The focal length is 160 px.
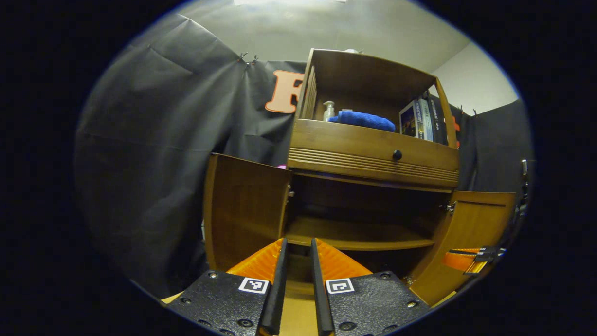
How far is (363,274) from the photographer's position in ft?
0.230

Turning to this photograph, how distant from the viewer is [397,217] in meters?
0.635

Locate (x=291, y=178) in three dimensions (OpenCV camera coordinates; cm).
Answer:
(-1.7, 3.0, 38.5)

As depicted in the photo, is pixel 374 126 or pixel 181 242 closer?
pixel 374 126

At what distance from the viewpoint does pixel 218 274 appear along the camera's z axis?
0.060m

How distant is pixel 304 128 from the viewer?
0.393 m

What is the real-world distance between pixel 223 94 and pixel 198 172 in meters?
0.463

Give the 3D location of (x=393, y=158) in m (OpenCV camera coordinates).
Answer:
(0.243, -0.027, 0.346)

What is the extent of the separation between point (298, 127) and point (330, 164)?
0.450 ft

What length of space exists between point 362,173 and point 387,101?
66.0 centimetres

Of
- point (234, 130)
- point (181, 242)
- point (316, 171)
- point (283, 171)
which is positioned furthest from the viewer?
point (234, 130)

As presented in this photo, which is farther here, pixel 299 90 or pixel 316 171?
pixel 299 90

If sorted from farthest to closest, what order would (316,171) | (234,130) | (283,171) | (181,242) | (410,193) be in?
(234,130)
(410,193)
(181,242)
(316,171)
(283,171)

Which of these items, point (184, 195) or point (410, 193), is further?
point (410, 193)

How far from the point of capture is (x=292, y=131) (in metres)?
0.396

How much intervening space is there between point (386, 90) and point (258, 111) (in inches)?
27.49

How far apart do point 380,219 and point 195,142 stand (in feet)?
2.984

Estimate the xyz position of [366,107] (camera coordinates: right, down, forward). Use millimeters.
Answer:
(370, -375, 731)

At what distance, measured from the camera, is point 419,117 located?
1.476 ft

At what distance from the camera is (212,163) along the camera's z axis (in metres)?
0.124

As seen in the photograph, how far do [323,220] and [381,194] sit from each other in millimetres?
312

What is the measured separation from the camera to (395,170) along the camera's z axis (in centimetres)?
34.1

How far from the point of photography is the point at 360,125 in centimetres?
39.4
